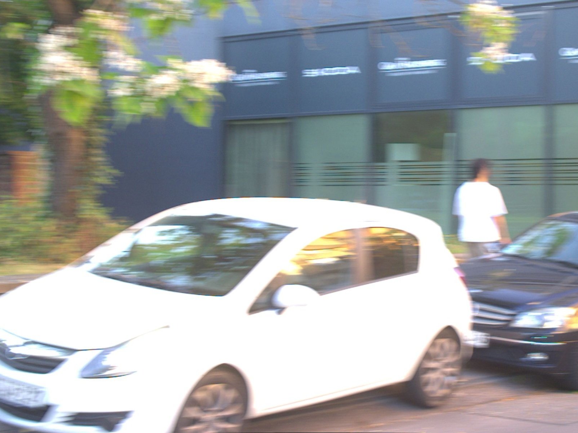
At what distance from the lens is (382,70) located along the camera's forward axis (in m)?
21.7

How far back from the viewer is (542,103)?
19.8 metres

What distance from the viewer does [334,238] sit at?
27.2ft

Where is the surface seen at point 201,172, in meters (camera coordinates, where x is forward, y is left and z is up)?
(24.66, 1.73, 0.88)

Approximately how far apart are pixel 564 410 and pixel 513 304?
3.34 feet

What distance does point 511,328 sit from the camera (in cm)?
1031

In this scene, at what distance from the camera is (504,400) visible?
996cm

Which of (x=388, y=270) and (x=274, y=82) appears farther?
(x=274, y=82)

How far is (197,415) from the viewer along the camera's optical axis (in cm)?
712

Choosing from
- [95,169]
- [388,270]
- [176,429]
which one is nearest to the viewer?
[176,429]

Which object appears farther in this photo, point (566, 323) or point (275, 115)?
point (275, 115)

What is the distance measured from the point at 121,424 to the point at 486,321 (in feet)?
14.0

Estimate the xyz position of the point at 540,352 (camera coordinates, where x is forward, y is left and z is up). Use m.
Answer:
(10.05, -2.05, -1.10)

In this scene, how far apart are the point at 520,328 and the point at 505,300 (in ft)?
0.86

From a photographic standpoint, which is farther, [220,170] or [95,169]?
[220,170]

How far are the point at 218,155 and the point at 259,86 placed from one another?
175 cm

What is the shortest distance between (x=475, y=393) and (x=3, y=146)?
16.1m

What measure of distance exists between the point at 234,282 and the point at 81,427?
1.36 metres

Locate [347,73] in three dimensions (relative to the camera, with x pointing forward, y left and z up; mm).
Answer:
(22216, -1046, 2550)

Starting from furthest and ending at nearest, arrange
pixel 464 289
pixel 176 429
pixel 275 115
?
pixel 275 115, pixel 464 289, pixel 176 429

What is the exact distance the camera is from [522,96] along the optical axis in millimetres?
19970

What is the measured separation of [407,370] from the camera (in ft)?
28.9

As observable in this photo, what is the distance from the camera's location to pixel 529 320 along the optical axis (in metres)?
10.2
